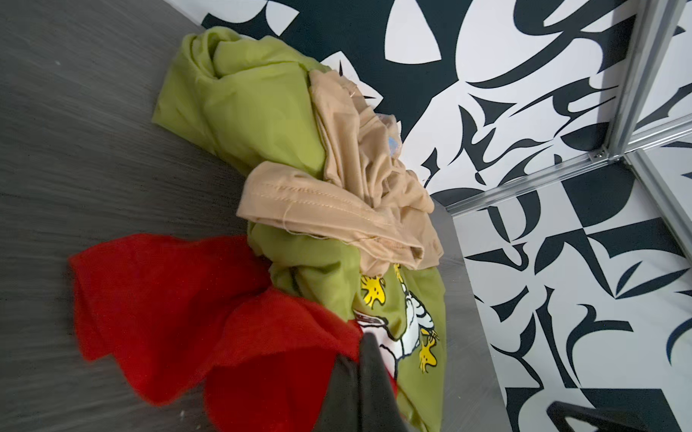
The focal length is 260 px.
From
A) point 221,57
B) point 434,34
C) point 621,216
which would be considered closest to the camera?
point 221,57

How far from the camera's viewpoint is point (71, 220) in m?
0.14

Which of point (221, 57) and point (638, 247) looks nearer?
point (221, 57)

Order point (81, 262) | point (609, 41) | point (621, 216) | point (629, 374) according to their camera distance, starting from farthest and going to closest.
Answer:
point (621, 216), point (629, 374), point (609, 41), point (81, 262)

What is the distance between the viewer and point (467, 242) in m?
0.81

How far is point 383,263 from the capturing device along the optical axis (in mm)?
199

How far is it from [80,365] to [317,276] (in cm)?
11.7

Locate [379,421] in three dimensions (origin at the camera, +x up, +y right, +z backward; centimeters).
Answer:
(-4.3, 0.8, -5.9)

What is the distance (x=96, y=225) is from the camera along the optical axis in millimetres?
147

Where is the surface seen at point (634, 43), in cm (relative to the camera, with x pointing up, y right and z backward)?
(23.3, 41.5, -33.7)

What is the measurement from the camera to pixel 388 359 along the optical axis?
0.24 m

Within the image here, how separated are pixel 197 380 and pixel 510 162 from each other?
2.425 feet

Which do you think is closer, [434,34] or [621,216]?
[434,34]

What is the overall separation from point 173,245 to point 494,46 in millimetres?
438

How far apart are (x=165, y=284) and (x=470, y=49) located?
425mm

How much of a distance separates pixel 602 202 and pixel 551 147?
194 mm

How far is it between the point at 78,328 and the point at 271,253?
89mm

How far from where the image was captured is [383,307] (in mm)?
226

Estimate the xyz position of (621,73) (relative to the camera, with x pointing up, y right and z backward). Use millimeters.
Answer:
(229, 476, -408)

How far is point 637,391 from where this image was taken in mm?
533

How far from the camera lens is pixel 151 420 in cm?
14.1

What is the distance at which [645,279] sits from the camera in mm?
550

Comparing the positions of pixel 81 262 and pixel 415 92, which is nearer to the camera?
pixel 81 262
